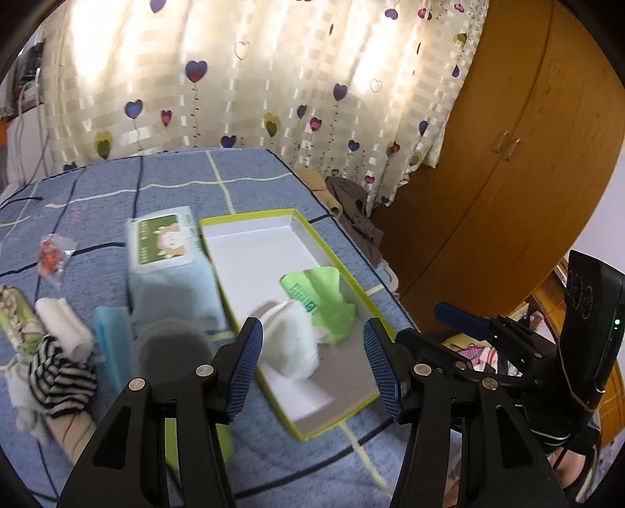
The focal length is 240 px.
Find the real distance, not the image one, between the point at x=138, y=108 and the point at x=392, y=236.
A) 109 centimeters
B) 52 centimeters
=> A
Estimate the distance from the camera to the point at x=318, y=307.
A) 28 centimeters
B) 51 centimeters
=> A
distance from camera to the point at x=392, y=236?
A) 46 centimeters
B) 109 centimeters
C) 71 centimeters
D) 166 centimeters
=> B
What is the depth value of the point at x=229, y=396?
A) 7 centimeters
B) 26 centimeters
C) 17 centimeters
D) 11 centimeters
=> A
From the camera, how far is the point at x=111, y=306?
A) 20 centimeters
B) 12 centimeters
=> A
